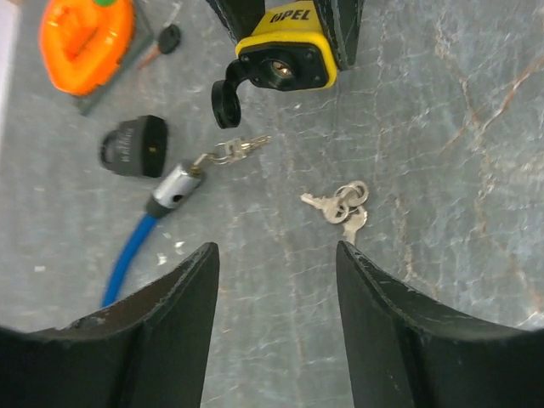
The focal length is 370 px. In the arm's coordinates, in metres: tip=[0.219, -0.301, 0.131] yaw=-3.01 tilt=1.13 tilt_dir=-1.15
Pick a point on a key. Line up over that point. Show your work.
Key: at (354, 224)
Where the gripper would land: (368, 256)
Offset right in the image ≈ -0.009 m
Offset up in the image ≈ 0.021 m
Image right, in the arm's axes = (cos(yaw), sin(yaw)) = (cos(-3.01), sin(-3.01)) = (-0.991, -0.131)
Image up, in the arm's axes = (-sin(yaw), cos(yaw)) = (0.131, -0.991)
Move = offset right × image right + offset up × image up = -0.009 × (-0.991, -0.131) + 0.021 × (0.131, -0.991) = (0.012, -0.020) m
Target = tip + move = (0.219, -0.301) + (0.012, -0.020) = (0.231, -0.321) m
Distance to move = √(0.012² + (-0.020)²) = 0.023 m
Already lined up (within 0.02 m)? 0.023 ≥ 0.02, so no
